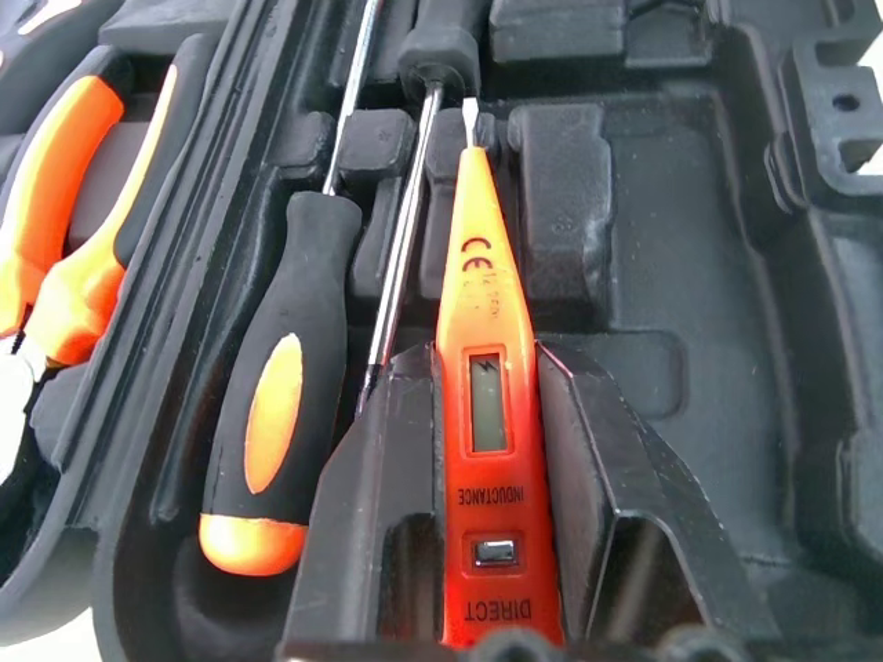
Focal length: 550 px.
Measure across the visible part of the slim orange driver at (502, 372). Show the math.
Real size ≈ 1.5 cm
Endpoints: (441, 374), (536, 372)
Size in pixels = sqrt((536 - 441)^2 + (374 - 372)^2) = 95 px
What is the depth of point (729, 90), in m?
0.13
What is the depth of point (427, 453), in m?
0.07
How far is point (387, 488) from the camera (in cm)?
6.1
